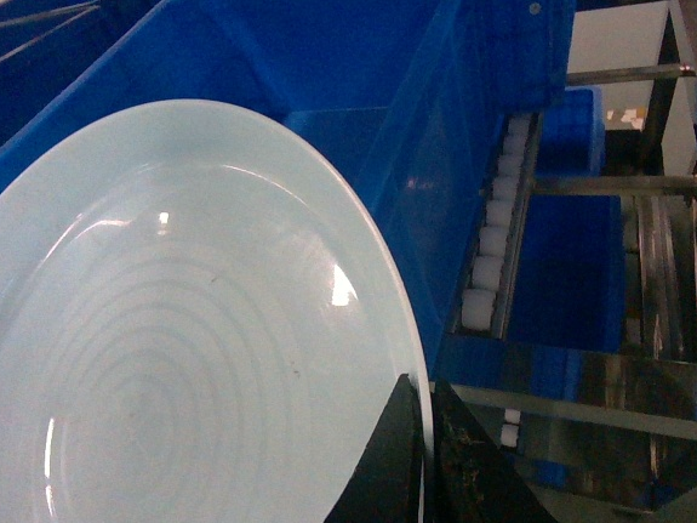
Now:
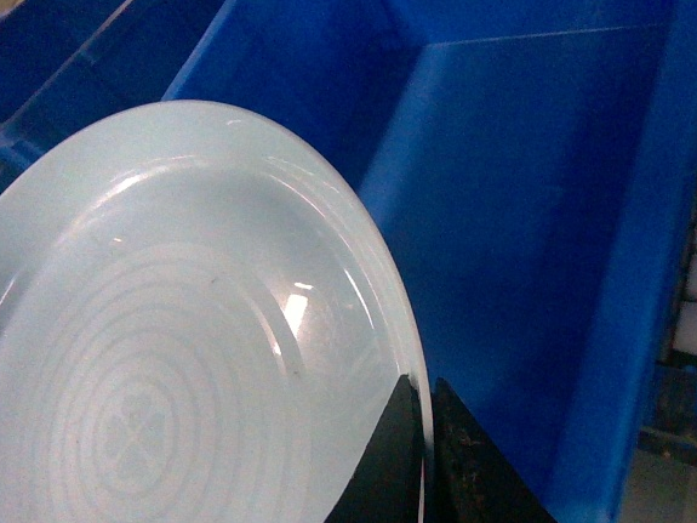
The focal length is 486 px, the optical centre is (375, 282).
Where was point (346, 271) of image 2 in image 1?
moved
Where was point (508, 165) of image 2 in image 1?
hidden
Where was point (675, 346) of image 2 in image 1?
[462, 323]
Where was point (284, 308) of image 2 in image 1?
moved
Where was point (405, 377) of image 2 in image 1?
on the gripper
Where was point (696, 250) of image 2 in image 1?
[479, 253]
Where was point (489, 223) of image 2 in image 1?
hidden
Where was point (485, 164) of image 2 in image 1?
hidden
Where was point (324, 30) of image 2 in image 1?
[198, 88]
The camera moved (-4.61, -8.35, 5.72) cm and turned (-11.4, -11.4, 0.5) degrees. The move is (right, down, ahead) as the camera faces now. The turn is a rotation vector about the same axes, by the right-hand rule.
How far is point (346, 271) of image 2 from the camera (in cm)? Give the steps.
Match in image 1: it moved, so can't triangulate
Depth by eye ≈ 10.8 cm
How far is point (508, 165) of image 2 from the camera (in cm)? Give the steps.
Match in image 1: hidden, so can't triangulate
Depth by eye ≈ 40.4 cm
